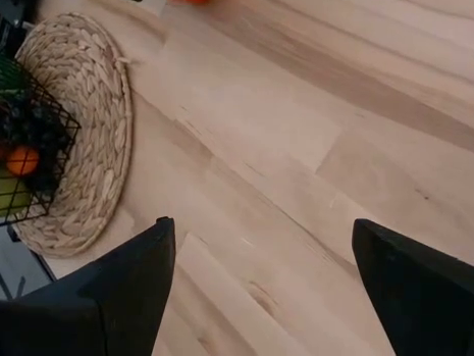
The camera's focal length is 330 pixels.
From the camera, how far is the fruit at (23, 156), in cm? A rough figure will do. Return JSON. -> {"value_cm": 44}
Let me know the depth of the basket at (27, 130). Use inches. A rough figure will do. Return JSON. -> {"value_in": 16}
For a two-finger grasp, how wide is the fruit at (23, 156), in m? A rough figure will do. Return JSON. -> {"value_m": 0.04}
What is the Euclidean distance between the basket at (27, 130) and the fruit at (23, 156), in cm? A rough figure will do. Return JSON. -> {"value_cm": 5}
